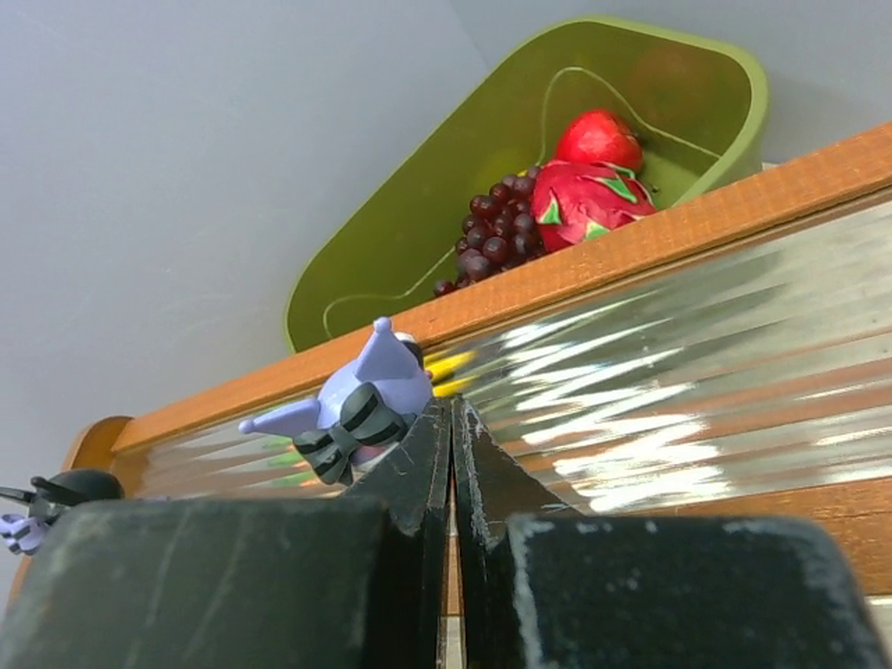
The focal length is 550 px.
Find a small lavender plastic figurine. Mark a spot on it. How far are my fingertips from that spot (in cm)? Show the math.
Where the fingertips would meet: at (452, 409), depth ~ 14.9 cm
Small lavender plastic figurine: at (370, 403), depth ~ 13.5 cm
Forward = object depth - fingertip depth = 13.5 - 14.9 = -1.4 cm
Right of the fingertips ~ -2.0 cm
Down from the fingertips ~ -0.3 cm
Distance = sqrt(forward**2 + right**2 + down**2) = sqrt((-1.4)**2 + (-2.0)**2 + (-0.3)**2) = 2.5 cm
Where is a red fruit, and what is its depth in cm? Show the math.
Position in the image: (595, 138)
Opposite edges: (565, 132), (638, 143)
Size in pixels = sqrt((638 - 565)**2 + (143 - 132)**2) = 74 px
Physical size ~ 6.6 cm
Distance = focal length * physical size / size in pixels = 550 * 6.6 / 74 = 49.1 cm
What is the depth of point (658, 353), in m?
0.15
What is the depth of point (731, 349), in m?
0.14
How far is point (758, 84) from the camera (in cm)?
31.3
